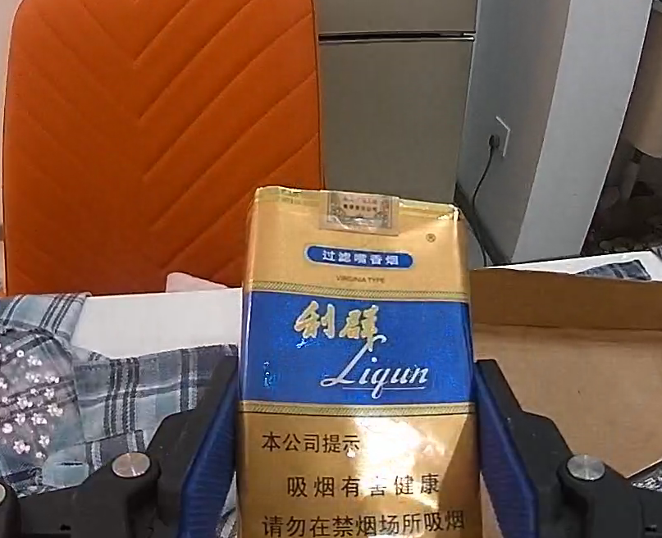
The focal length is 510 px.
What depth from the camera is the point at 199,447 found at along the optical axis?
85 mm

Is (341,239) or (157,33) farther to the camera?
(157,33)

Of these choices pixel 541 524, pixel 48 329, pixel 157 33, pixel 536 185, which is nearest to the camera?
pixel 541 524

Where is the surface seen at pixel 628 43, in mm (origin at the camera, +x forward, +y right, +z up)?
(919, 678, 507)

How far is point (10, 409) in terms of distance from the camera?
8.62 inches

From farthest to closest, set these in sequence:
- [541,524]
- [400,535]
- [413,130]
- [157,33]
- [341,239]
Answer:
[413,130]
[157,33]
[341,239]
[400,535]
[541,524]

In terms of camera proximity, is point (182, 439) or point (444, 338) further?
point (444, 338)

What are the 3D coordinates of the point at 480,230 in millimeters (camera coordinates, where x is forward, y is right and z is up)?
(1497, 457, 115)

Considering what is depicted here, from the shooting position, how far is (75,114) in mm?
445

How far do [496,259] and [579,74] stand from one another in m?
0.608

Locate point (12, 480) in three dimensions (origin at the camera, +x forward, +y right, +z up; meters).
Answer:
(0.191, -0.153, -0.103)

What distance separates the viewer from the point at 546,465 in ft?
0.257

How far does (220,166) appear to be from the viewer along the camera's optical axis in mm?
452

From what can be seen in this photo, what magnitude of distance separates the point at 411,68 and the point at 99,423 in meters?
0.803

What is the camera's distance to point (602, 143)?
1098 mm

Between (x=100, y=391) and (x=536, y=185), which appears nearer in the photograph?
(x=100, y=391)

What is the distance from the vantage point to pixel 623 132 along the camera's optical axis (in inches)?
47.06

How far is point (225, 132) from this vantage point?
436 millimetres

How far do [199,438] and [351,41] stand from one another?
2.733 ft

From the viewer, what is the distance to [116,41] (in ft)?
1.347

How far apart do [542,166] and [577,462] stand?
1.182 meters

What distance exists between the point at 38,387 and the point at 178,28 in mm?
326

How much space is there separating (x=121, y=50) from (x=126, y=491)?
1.477 feet
